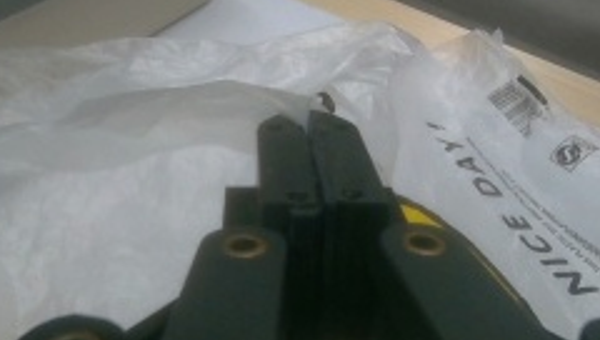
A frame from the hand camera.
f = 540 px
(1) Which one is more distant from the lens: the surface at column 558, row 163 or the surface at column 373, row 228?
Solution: the surface at column 558, row 163
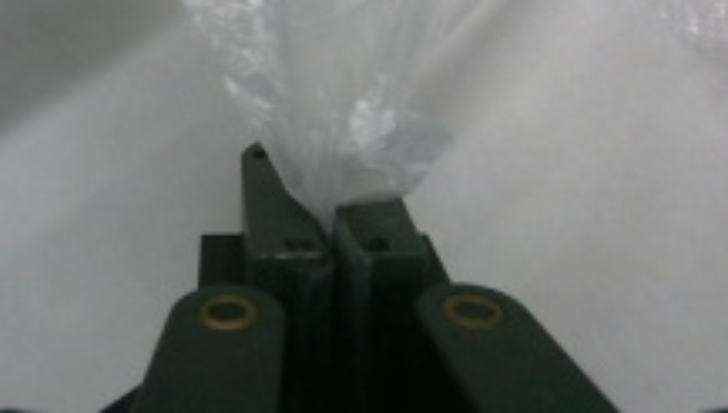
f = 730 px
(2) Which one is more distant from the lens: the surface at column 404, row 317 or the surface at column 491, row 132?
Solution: the surface at column 491, row 132
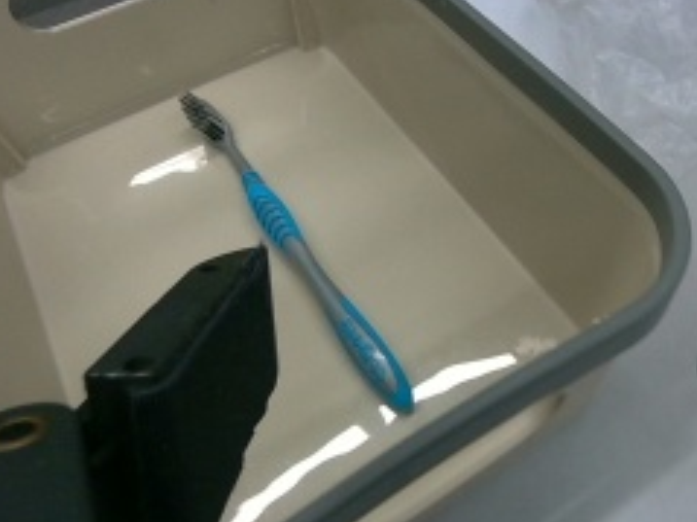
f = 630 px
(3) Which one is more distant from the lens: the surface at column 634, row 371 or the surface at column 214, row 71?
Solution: the surface at column 214, row 71
